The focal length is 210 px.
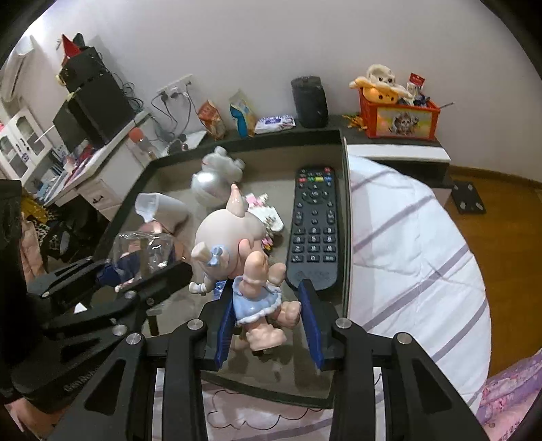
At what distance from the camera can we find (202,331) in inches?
2.80

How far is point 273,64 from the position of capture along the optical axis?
30.16 inches

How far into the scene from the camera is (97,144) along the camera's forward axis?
0.788 metres

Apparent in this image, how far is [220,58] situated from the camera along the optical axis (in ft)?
2.471

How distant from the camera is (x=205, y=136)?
1098mm

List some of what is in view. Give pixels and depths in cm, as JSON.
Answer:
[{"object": "doll", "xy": [238, 250], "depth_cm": 9.8}]

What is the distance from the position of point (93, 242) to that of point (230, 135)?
1.397 meters

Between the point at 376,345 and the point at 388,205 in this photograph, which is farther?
the point at 388,205

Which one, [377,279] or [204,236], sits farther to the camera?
[377,279]

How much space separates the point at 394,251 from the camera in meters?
0.163

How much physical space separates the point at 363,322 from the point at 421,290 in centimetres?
5.8

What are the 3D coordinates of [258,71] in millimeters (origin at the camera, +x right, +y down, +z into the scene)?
(-57, -699, 802)

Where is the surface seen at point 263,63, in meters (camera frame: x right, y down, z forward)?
(-0.032, -0.722, 0.767)

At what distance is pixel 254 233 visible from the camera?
10.4 centimetres

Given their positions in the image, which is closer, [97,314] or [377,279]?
[97,314]

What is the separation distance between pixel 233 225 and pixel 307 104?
0.856m

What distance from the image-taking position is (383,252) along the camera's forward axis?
16.5cm

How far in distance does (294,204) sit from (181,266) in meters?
0.123
